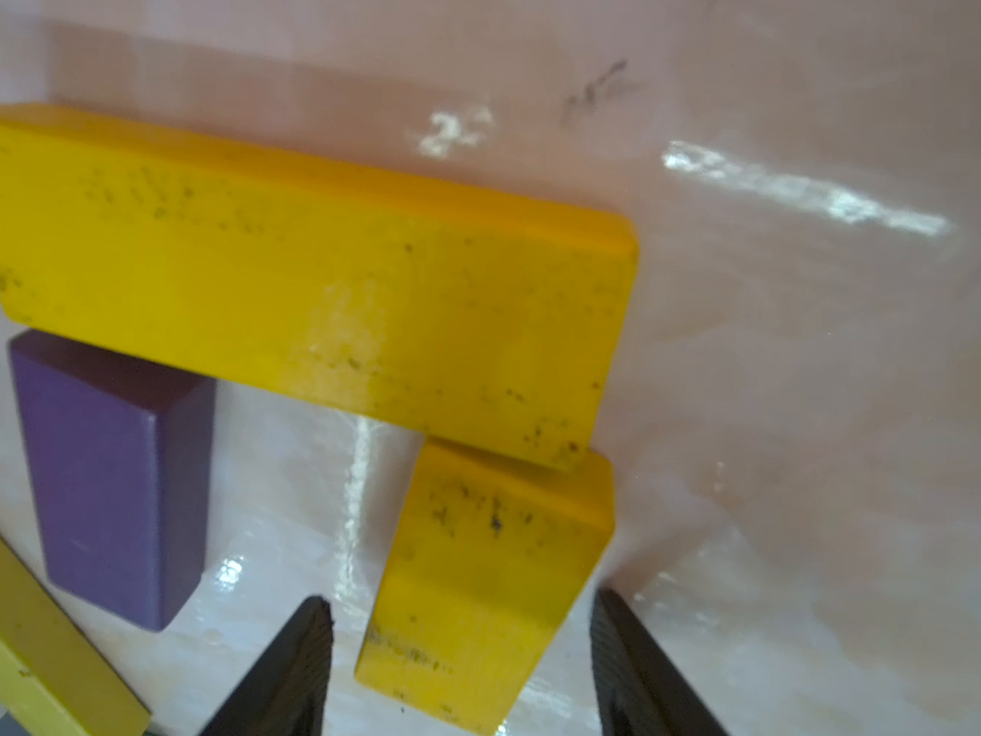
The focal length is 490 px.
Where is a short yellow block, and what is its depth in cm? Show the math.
Location: (487, 574)
Edges: (391, 551), (572, 606)
Size in pixels = sqrt((572 - 391)**2 + (606 - 551)**2) = 189 px
Physical size ~ 3.0 cm
Depth = focal length * physical size / size in pixels = 490 * 3.0 / 189 = 7.8 cm
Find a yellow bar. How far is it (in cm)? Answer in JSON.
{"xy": [296, 276], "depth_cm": 6.4}
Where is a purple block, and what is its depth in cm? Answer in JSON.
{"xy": [105, 475], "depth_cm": 8.9}
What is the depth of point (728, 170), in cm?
6.4
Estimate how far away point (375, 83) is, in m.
0.068
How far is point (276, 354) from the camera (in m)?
0.069
